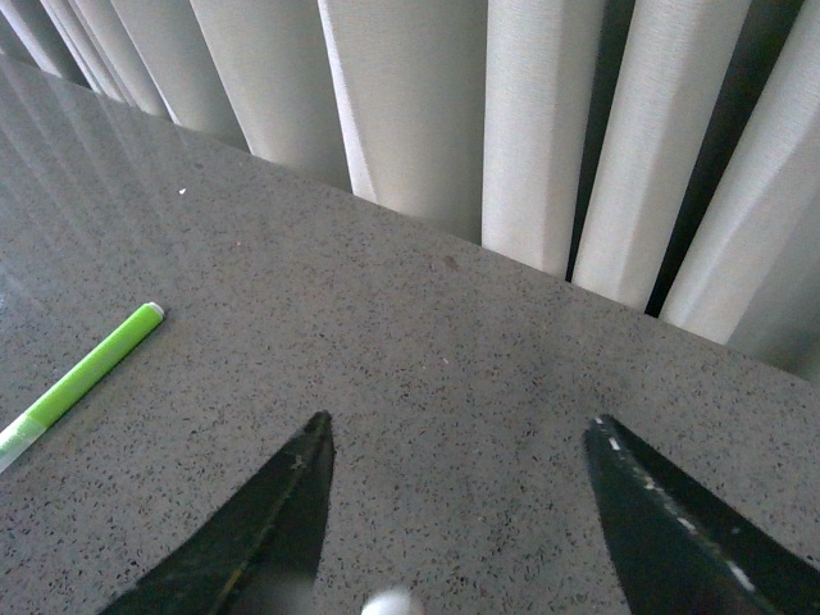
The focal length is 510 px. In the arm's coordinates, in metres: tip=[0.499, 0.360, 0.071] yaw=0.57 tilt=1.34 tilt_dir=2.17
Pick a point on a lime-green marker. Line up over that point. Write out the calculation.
Lime-green marker: at (30, 426)
Going straight down, the gripper lands: below the image
Error right in the image ≈ -0.251 m
Error up in the image ≈ 0.114 m
Image right, in the arm's axes = (cos(yaw), sin(yaw)) = (cos(0.57), sin(0.57)) = (0.842, 0.540)
Image up, in the arm's axes = (-sin(yaw), cos(yaw)) = (-0.540, 0.842)
Move = error right × image right + error up × image up = -0.251 × (0.842, 0.540) + 0.114 × (-0.540, 0.842) = (-0.273, -0.040) m
New position = tip + move = (0.499, 0.360) + (-0.273, -0.040) = (0.226, 0.320) m
Length of the move = √((-0.273)² + (-0.040)²) = 0.276 m
Lined up before moving (within 0.02 m)? 0.276 ≥ 0.02, so no
